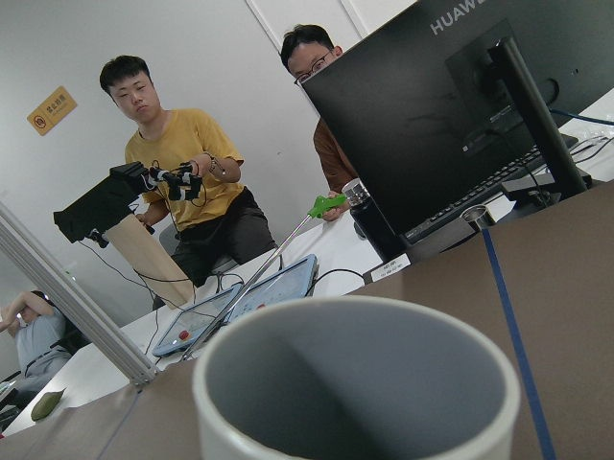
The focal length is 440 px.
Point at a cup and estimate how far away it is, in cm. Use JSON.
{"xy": [357, 378], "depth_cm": 15.7}
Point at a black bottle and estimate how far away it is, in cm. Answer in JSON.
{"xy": [389, 244], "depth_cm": 91.5}
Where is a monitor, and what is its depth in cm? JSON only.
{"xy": [414, 103], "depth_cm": 71.8}
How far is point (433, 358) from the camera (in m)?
0.143
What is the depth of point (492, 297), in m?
0.570
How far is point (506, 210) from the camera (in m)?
0.879
